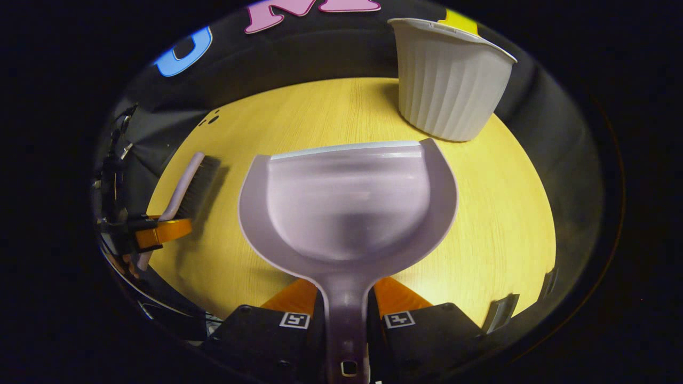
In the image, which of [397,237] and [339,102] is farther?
[339,102]

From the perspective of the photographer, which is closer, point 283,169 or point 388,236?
point 388,236

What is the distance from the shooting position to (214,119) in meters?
0.448

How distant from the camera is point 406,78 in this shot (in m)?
0.189

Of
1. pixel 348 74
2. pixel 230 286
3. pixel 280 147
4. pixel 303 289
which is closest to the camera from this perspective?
pixel 303 289

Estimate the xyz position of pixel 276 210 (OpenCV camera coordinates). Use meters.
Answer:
(-0.074, 0.019, 0.181)

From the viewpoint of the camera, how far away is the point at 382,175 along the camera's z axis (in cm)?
17.9

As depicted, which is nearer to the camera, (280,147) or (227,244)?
(227,244)

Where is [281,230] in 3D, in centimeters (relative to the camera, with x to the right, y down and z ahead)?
(-6.5, 4.1, 17.1)

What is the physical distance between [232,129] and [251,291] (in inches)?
17.65

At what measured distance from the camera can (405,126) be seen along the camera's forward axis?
0.275m

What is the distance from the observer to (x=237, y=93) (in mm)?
456

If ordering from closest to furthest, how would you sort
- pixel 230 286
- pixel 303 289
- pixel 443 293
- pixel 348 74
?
1. pixel 303 289
2. pixel 443 293
3. pixel 230 286
4. pixel 348 74

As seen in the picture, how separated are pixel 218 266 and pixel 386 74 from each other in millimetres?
678

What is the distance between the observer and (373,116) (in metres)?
0.300

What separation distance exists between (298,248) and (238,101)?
69.5 cm

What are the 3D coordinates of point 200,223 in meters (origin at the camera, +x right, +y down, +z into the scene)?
(-0.270, 0.058, 0.239)

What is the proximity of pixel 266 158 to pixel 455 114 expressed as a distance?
27.6cm

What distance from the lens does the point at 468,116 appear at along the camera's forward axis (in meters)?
0.176

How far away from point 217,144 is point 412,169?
466 millimetres

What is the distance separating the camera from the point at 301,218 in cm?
17.5

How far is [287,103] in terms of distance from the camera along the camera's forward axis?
15.02 inches

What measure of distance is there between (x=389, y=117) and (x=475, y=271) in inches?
12.92
